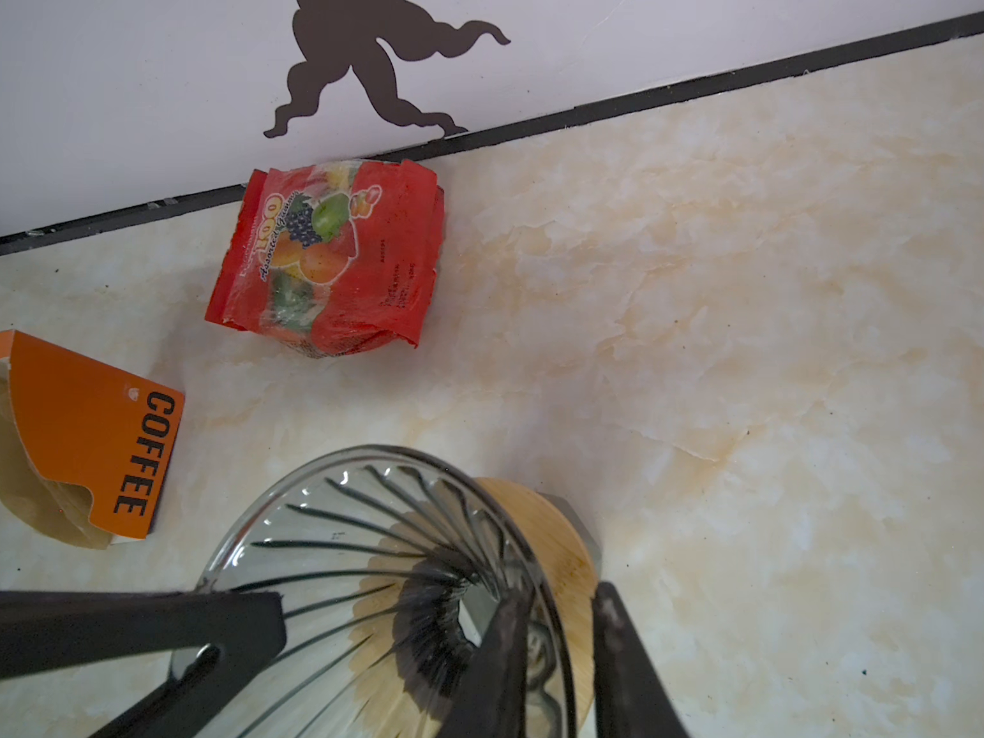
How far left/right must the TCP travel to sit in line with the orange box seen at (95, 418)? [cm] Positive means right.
-32.0
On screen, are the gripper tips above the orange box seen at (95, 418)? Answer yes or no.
No.
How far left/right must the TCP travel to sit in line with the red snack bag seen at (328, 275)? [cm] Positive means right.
-16.4
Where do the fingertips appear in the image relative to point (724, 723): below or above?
Above.
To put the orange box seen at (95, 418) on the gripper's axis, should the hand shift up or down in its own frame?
down
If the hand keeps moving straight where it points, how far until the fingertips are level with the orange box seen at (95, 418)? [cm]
19.4
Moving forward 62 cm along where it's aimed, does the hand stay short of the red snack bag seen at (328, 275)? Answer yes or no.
No.
